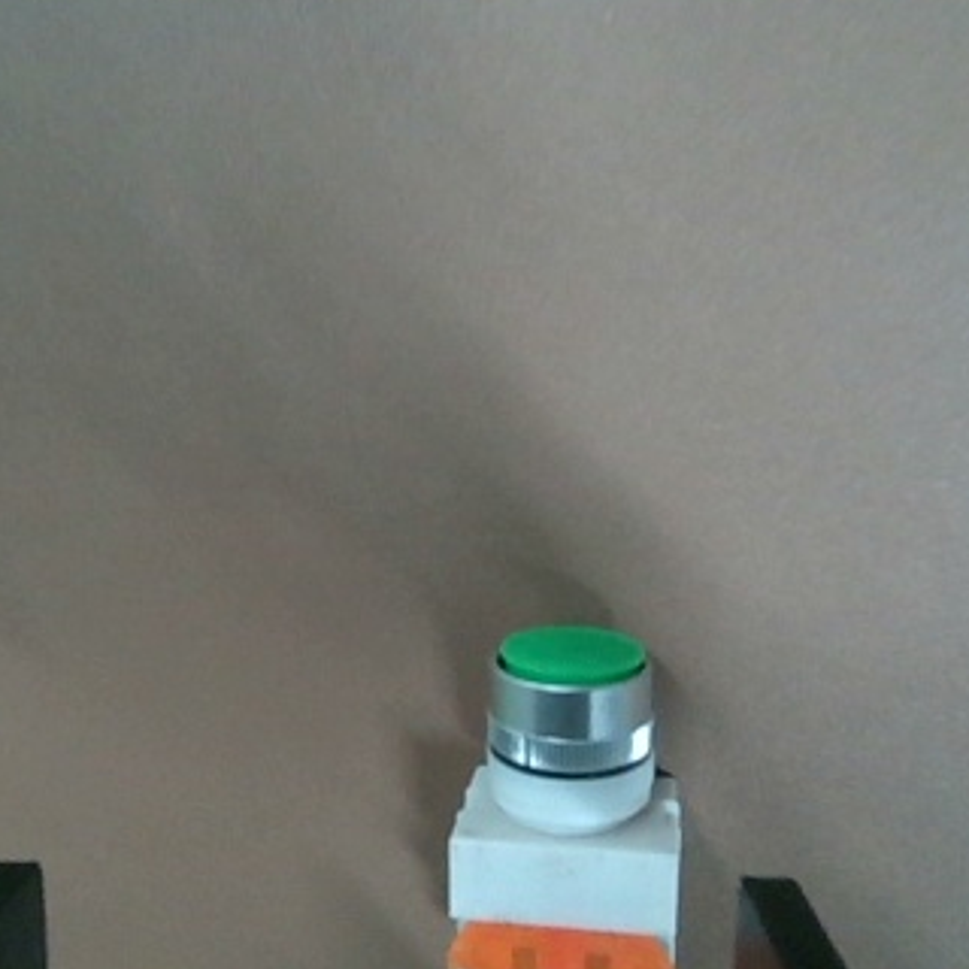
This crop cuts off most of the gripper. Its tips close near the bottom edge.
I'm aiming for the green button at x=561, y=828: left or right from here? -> right
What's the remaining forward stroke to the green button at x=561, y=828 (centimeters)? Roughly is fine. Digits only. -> 2
